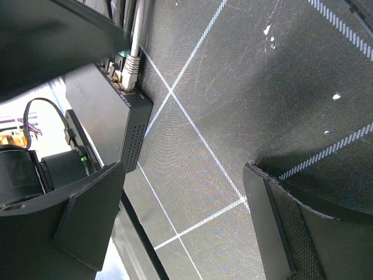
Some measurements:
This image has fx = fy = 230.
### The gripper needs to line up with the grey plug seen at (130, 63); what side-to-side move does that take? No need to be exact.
Estimate: 0.05 m to the left.

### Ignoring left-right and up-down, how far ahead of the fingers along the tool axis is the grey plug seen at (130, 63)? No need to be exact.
It's 0.10 m.

